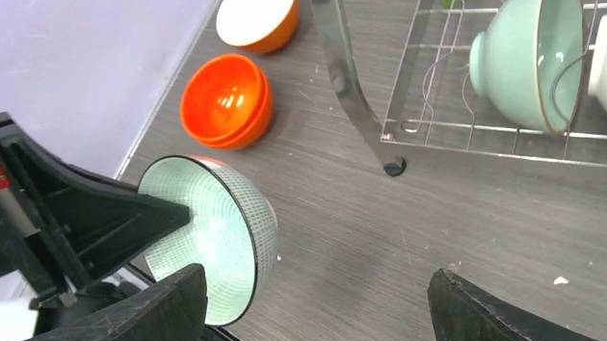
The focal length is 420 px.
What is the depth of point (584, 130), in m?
0.37
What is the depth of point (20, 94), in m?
0.55
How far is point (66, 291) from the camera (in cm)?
24.1
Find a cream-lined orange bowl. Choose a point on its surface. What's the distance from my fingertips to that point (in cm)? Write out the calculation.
Where the fingertips would meet: pixel (316, 278), depth ~ 14.9 cm
Cream-lined orange bowl: pixel (257, 14), depth ~ 53.2 cm
Ahead = object depth - fingertip depth = 53.2 - 14.9 = 38.3 cm
Right of the fingertips ~ -8.4 cm
Down from the fingertips ~ -29.2 cm
Distance = sqrt(ahead**2 + right**2 + down**2) = sqrt(38.3**2 + (-8.4)**2 + (-29.2)**2) = 48.9 cm
